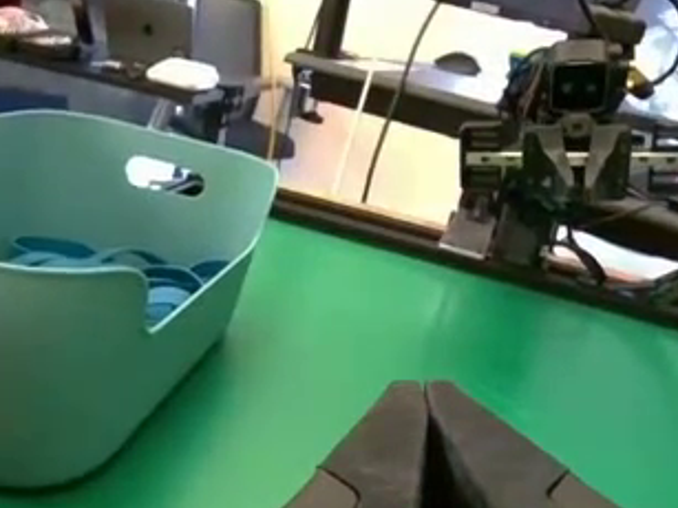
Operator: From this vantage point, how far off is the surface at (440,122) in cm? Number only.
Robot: 110.4
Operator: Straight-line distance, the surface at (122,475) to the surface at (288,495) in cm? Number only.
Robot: 8.3
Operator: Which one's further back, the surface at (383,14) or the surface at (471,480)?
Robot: surface at (383,14)
